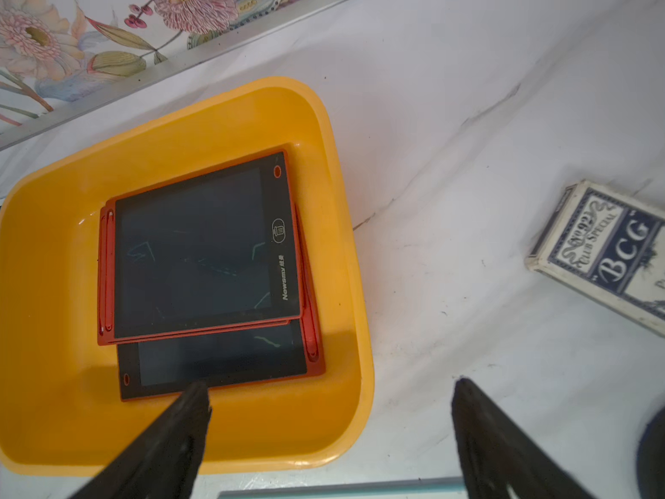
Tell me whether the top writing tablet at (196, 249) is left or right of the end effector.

left

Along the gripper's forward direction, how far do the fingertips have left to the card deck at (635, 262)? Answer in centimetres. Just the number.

9.7

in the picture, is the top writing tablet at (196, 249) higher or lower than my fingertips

Higher

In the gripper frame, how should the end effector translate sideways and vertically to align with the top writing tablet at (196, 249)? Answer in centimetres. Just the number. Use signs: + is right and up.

-12.4, -3.8

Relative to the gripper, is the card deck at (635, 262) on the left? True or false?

False

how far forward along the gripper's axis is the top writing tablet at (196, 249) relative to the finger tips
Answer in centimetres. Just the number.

17.5

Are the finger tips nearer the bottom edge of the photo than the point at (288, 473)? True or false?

False

